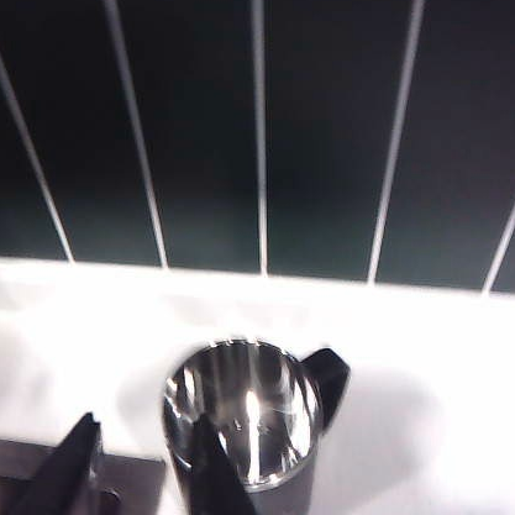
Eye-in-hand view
Measure the sideways offset of the mug at pixel (255,415) from the jaws.
(a) 3.6 centimeters to the right (b) 3.6 centimeters to the left
a
After a 40 centimeters push forward along its pointing axis, is the end effector still shy of the mug at pixel (255,415)?
(a) No (b) Yes
a
